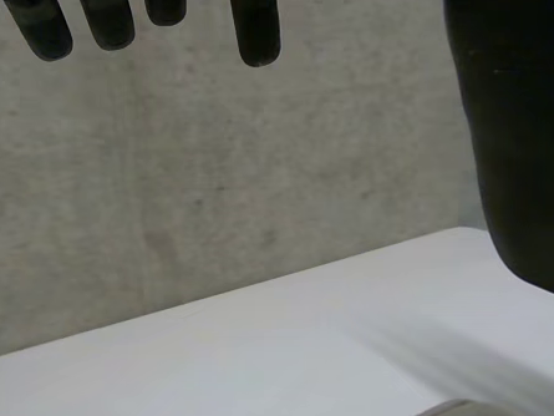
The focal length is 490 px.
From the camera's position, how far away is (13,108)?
0.604m

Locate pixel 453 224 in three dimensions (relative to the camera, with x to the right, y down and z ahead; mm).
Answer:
(359, 34, 1008)

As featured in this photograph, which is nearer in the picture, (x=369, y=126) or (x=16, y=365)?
(x=16, y=365)

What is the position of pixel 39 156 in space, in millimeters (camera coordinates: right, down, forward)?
(-313, -68, 628)

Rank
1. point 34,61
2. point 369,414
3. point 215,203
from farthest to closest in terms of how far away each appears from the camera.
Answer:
point 215,203 > point 34,61 > point 369,414

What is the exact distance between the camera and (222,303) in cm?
74.7

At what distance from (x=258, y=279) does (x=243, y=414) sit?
330 millimetres

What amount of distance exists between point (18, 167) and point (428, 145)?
2.330ft

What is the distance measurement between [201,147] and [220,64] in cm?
12.9

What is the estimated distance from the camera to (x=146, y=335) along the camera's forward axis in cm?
66.6

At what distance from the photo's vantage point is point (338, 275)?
812mm

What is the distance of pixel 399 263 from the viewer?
844 millimetres

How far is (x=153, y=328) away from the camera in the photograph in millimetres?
689

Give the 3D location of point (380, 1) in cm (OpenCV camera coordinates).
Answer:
(18.0, -35.9, 83.7)

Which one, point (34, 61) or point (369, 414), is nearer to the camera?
point (369, 414)

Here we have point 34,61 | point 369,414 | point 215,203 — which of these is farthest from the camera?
point 215,203

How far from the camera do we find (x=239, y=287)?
79.9 cm

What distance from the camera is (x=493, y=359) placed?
554 millimetres

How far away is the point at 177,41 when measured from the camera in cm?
68.7

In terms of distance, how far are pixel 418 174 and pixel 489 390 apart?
1.672 ft

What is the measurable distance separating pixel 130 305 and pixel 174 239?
11.6 centimetres

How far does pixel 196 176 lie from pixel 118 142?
124 mm
